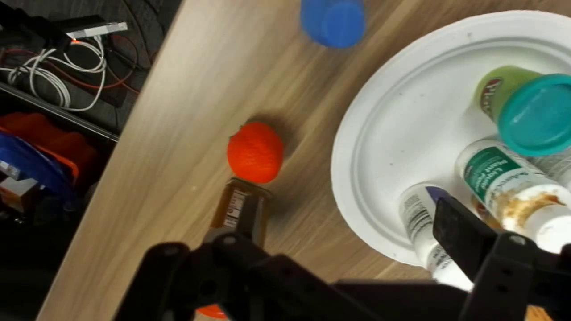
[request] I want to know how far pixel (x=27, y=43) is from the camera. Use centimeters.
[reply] About 37 cm from the camera.
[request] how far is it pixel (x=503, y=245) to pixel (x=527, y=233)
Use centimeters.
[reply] I get 11 cm.
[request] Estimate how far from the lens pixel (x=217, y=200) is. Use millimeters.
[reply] Roughly 305 mm from the viewpoint.
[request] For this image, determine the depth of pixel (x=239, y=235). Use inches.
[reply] That's 5 in.
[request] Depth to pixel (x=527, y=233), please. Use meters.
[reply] Its depth is about 0.19 m.
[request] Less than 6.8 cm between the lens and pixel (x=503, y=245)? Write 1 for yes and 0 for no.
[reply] 0
